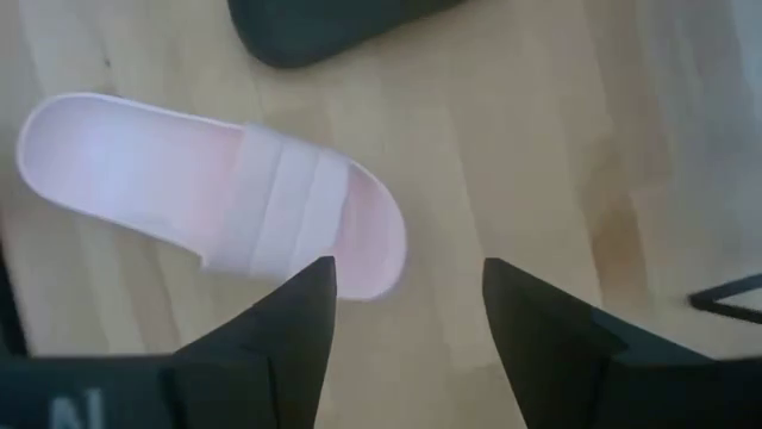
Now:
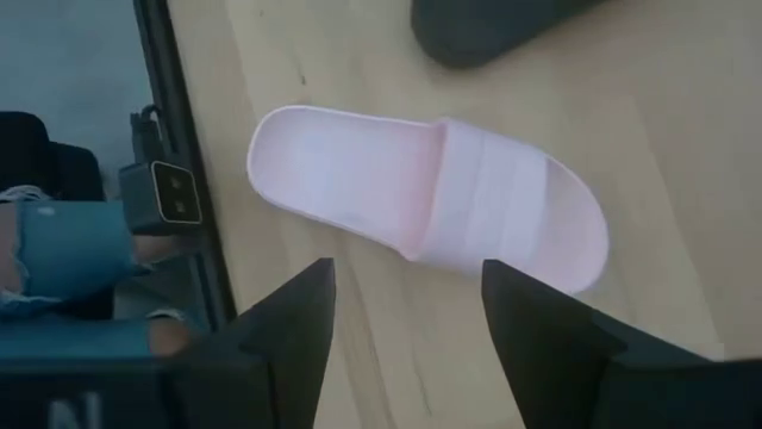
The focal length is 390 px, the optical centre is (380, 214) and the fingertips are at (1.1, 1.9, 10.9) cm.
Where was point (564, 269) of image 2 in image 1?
[363, 275]
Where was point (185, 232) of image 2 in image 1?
out of view
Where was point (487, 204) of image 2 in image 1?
[280, 212]
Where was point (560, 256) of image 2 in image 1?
[360, 262]
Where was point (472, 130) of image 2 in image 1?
[273, 137]
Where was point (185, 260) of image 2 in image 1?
out of view
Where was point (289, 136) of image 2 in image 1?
[72, 127]
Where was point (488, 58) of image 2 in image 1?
[312, 61]
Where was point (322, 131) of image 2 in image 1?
[115, 125]
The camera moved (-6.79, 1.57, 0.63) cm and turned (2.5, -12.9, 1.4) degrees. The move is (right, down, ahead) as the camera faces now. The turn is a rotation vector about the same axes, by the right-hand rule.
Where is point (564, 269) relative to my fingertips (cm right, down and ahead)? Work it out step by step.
In image 1: (363, 275)
Lens distortion: small
With the camera's turn undone = (363, 275) rotated by (-2.5, 12.9, -1.4) degrees = (454, 293)
Shift in x = 454 - 564 = -110 px
Pixels from centre = 454 - 380 = 74 px
Depth = (focal length * move right - pixels from centre * move ahead) / shift = (390 * (-6.79) - 74 * 0.63) / (-110) = (-2648.1 - 46.62) / (-110) = -2694.72 / (-110) = 24.5 cm
Right of the camera = (x - centre x) * depth / focal length = (564 - 380) * 24.5 / 390 = 11.6 cm
Down from the camera = (y - centre y) * depth / focal length = (269 - 214) * 24.5 / 390 = 3.5 cm
Offset = (right, down, depth) - fingertips = (11.6, 3.5, 24.5) - (1.1, 1.9, 10.9) = (10.5, 1.6, 13.6) cm
Between the fingers? no
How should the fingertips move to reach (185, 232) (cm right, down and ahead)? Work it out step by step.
In image 1: out of view, so can't triangulate
Estimated depth: about 26.8 cm
Right of the camera = (x - centre x) * depth / focal length = (185 - 380) * 26.8 / 390 = -13.4 cm
Down from the camera = (y - centre y) * depth / focal length = (232 - 214) * 26.8 / 390 = 1.2 cm
Offset = (right, down, depth) - fingertips = (-13.4, 1.2, 26.8) - (1.1, 1.9, 10.9) = (-14.5, -0.7, 15.9) cm
Between the fingers? no
